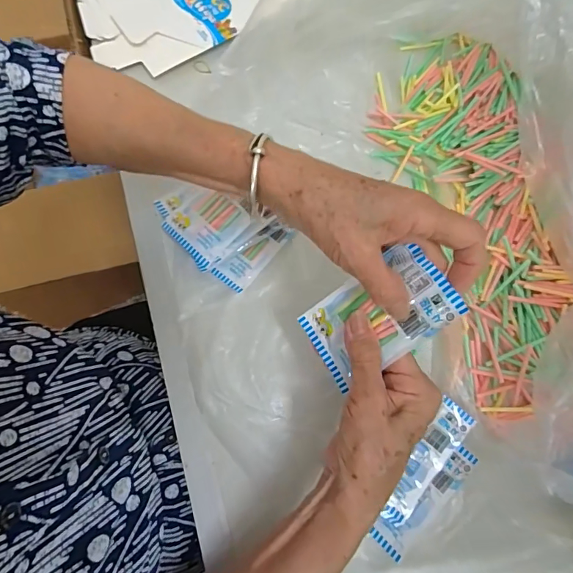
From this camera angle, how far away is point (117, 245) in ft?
1.776

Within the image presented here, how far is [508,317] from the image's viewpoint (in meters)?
0.378

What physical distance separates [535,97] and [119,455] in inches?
16.39

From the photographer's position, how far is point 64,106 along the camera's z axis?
0.256 metres

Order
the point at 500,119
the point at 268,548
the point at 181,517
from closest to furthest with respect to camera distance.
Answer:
the point at 268,548
the point at 181,517
the point at 500,119

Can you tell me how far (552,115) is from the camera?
0.322m

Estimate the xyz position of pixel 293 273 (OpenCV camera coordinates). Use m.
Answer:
(0.006, -0.013, 0.395)

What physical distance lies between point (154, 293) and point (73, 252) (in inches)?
8.07

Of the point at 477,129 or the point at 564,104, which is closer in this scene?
the point at 564,104

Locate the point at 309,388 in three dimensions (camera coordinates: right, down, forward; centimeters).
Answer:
(2.0, 9.0, 36.3)

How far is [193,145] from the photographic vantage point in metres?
0.248

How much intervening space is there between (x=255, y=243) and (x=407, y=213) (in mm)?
194

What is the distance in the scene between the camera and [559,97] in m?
0.315

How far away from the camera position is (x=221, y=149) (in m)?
0.247

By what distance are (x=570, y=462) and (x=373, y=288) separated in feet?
0.659

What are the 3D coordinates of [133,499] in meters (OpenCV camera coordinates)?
(-0.106, 0.147, 0.284)

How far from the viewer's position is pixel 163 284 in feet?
1.300

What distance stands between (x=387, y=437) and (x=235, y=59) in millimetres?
342

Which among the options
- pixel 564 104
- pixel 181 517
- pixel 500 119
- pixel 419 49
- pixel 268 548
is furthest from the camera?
pixel 419 49

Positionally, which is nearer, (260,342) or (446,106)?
(260,342)

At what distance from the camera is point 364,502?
24.7cm

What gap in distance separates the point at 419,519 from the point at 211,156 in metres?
0.319
